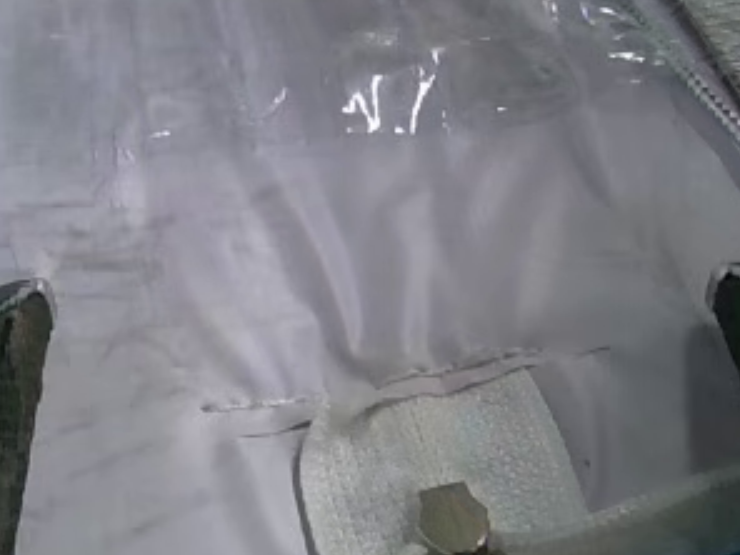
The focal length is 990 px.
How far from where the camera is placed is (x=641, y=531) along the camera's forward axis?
95 mm

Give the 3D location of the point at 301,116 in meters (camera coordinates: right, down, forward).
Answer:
(-0.009, -0.021, 0.126)

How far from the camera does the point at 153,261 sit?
11.4cm

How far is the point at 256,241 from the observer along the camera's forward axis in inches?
4.55

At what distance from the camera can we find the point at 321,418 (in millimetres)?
103

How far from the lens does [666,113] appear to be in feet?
0.41

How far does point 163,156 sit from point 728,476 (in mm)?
74

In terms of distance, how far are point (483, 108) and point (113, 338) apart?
0.05 m

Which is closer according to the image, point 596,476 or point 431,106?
point 596,476

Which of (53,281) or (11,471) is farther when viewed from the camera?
(53,281)

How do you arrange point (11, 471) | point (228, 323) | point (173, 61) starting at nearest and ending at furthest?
point (11, 471)
point (228, 323)
point (173, 61)

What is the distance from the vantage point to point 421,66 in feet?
0.43

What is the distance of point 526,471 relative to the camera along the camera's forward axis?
99 millimetres

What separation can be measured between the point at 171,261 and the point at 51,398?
0.069ft

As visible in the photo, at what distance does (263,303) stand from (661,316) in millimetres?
43

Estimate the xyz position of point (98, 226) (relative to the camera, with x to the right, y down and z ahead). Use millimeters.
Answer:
(-33, -6, 117)

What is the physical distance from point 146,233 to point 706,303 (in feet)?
0.21

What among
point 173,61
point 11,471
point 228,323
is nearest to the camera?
point 11,471

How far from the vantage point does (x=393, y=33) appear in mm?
134

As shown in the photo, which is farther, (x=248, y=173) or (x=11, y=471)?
(x=248, y=173)

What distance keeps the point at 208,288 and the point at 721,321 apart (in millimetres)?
55

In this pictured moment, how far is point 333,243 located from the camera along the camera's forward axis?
11.5cm

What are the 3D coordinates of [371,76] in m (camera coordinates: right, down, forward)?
(0.000, -0.027, 0.129)
